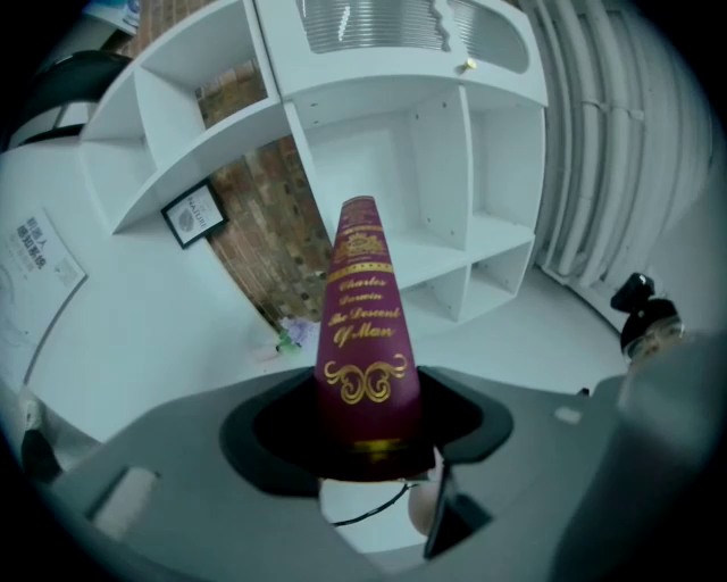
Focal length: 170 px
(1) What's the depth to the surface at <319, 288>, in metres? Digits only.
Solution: 0.747
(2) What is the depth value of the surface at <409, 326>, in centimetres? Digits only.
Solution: 62.3
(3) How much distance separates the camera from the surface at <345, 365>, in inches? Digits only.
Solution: 3.5
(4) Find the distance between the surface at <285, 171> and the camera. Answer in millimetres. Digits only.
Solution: 462
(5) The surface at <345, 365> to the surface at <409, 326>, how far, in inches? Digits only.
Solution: 22.6
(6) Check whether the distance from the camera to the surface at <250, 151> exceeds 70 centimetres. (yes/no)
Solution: No
